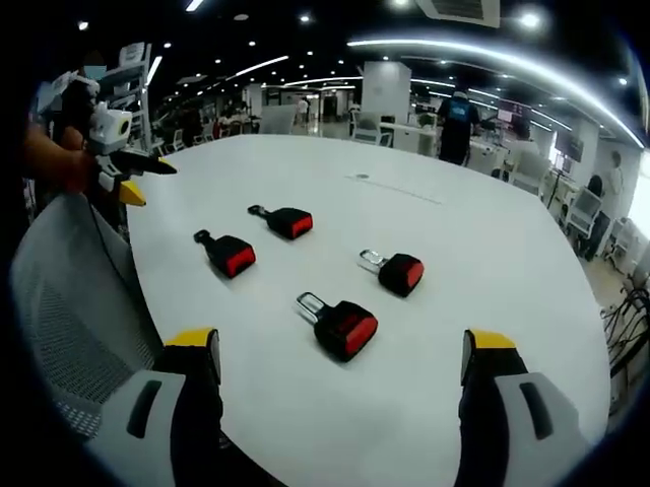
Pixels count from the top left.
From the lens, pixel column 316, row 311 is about 21.8 cm away.
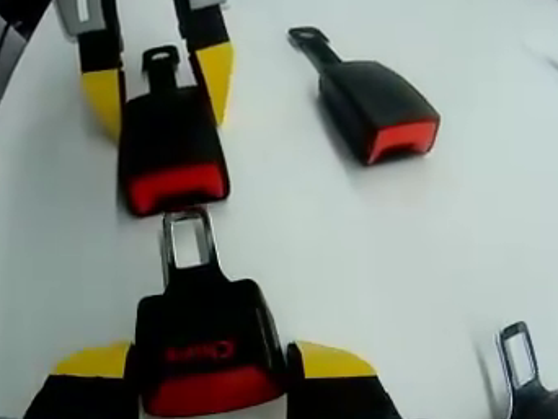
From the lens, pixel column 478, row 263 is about 15.5 cm away.
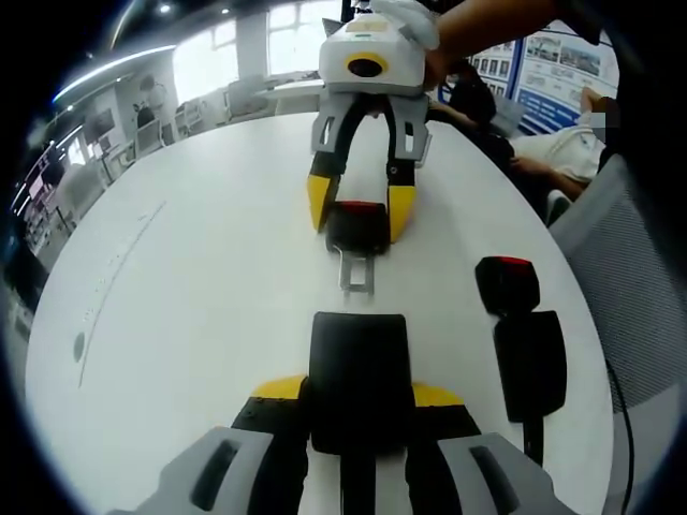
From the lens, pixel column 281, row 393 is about 8.8 cm away.
